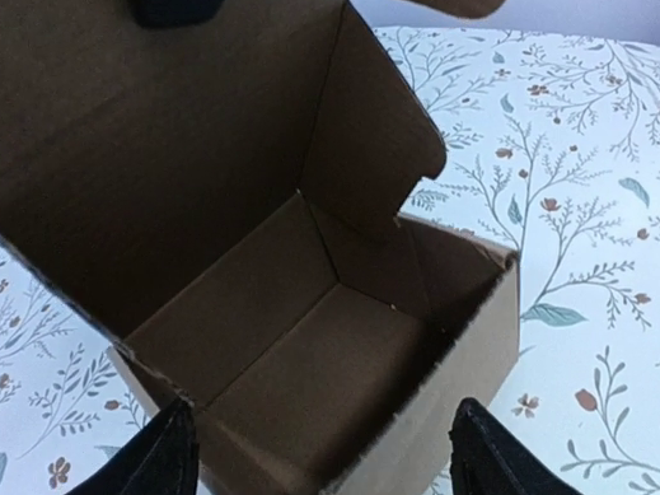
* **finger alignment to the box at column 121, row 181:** left 4 centimeters, up 5 centimeters
